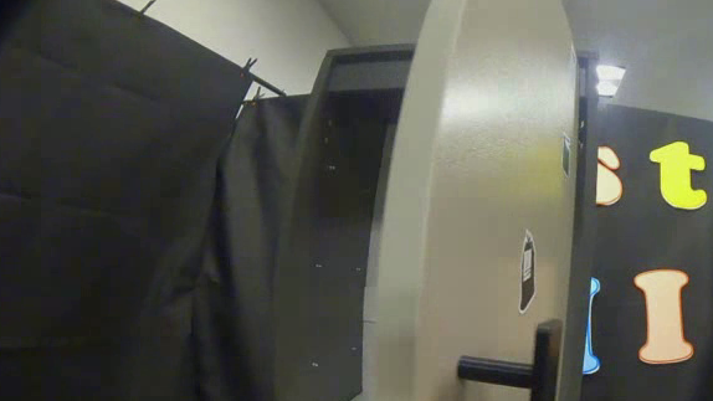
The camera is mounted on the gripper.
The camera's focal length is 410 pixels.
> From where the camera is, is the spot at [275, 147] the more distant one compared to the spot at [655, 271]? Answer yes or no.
Yes.
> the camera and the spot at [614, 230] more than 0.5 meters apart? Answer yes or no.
Yes.
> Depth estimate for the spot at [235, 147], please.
The camera is 1.435 meters from the spot at [235, 147].
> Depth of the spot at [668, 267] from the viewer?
Roughly 0.872 meters.
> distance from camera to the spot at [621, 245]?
Close to 0.958 meters.
